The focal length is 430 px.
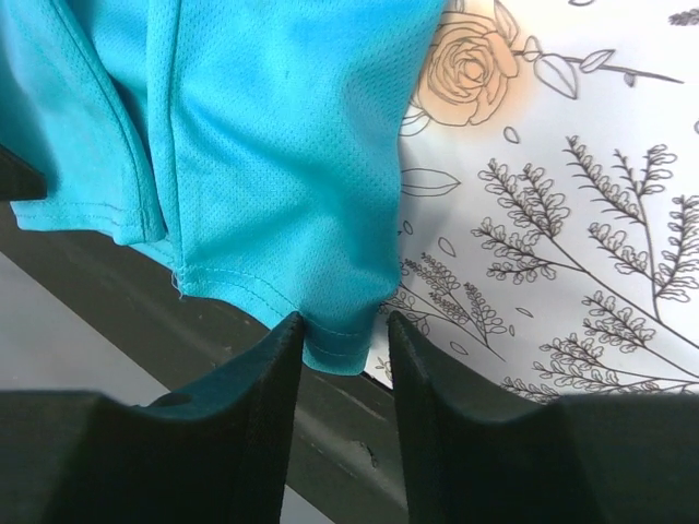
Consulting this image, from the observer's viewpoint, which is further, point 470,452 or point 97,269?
point 97,269

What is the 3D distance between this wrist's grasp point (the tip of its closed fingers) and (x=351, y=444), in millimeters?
83

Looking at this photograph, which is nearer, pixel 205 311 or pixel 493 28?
pixel 493 28

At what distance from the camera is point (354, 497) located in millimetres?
219

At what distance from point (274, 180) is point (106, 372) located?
0.273m

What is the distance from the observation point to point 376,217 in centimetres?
12.0

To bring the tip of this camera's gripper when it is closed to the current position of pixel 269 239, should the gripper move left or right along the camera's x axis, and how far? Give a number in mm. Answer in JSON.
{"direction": "left", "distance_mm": 27}

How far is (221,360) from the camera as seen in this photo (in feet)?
0.743

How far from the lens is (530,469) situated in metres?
0.042

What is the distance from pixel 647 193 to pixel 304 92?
0.084 meters

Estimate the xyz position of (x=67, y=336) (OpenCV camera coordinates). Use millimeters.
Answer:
(-223, 55, 336)

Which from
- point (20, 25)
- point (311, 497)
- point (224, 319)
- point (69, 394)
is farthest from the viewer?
point (311, 497)

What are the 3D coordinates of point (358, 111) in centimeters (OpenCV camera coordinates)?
(0.2, -3.8, 10.5)

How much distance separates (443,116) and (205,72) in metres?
0.072

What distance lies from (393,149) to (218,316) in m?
0.133

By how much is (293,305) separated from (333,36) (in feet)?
0.280

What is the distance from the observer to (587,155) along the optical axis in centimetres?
9.9

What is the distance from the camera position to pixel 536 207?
11.0 centimetres

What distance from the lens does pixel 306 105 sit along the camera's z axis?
0.350 ft

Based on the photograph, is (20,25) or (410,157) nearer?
(410,157)

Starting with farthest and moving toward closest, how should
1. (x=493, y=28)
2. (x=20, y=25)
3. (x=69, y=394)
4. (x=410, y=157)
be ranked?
(x=20, y=25) → (x=410, y=157) → (x=493, y=28) → (x=69, y=394)

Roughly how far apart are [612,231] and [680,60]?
0.124 feet

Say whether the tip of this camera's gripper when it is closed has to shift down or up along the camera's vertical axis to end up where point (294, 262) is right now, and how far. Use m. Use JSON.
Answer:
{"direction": "up", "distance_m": 0.021}

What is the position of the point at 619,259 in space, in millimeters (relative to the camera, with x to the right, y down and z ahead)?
(67, -2, 105)

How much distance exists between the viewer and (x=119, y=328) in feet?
0.894

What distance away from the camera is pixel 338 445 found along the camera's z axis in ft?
0.680

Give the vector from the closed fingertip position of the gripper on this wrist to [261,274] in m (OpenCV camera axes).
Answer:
(-0.031, -0.016, 0.009)
